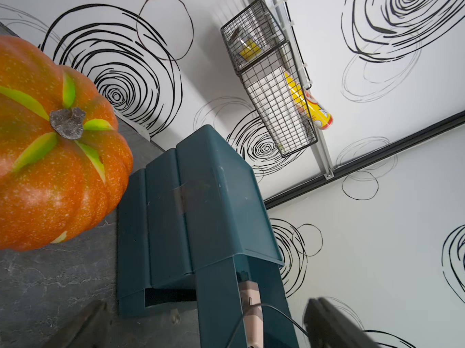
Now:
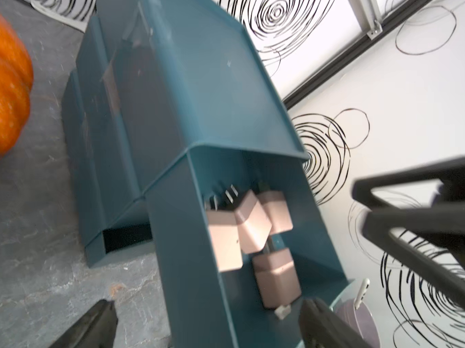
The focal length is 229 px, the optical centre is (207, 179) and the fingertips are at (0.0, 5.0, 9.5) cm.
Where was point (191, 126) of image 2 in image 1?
[237, 243]
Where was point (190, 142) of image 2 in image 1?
[236, 251]
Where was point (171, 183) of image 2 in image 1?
[218, 270]
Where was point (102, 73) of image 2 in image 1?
[173, 187]
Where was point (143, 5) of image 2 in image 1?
[215, 168]
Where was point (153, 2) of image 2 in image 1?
[220, 169]
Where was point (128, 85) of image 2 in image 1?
[195, 204]
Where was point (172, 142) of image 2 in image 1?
[223, 247]
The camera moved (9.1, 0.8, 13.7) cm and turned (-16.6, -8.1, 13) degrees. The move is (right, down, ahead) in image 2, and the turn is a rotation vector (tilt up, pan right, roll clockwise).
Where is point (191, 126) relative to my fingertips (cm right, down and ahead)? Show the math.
In image 1: (237, 243)
Lens distortion: small
Without the rotation = (237, 243) rotated by (16.6, 8.1, -13) degrees = (275, 164)
Disparity in x = 275 − 191 = 84 px
Pixels from centre = 275 − 207 = 68 px
Depth = (focal length × move right − pixels from centre × move ahead) ÷ disparity = (229 × 9.1 − 68 × 13.7) ÷ 84 = (2083.9 − 931.6) ÷ 84 = 1152.3 ÷ 84 = 13.7 cm
Right of the camera ≈ -1.0 cm
Down from the camera ≈ -3.0 cm
From the fingertips = (right, down, depth) − fingertips = (-1.0, -3.0, 13.7) − (0.0, 5.0, 9.5) = (-1.0, -8.0, 4.2) cm
Between the fingers? no
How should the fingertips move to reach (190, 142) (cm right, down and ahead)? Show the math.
In image 1: (236, 251)
Lens distortion: small
Without the rotation = (236, 251) rotated by (16.6, 8.1, -13) degrees = (276, 172)
Disparity in x = 276 − 190 = 86 px
Pixels from centre = 276 − 207 = 69 px
Depth = (focal length × move right − pixels from centre × move ahead) ÷ disparity = (229 × 9.1 − 69 × 13.7) ÷ 86 = (2083.9 − 945.3) ÷ 86 = 1138.6 ÷ 86 = 13.2 cm
Right of the camera = (x − centre x) × depth ÷ focal length = (190 − 207) × 13.2 ÷ 229 = -1.0 cm
Down from the camera = (y − centre y) × depth ÷ focal length = (142 − 179) × 13.2 ÷ 229 = -2.1 cm
From the fingertips = (right, down, depth) − fingertips = (-1.0, -2.1, 13.2) − (0.0, 5.0, 9.5) = (-1.0, -7.1, 3.7) cm
Between the fingers? no
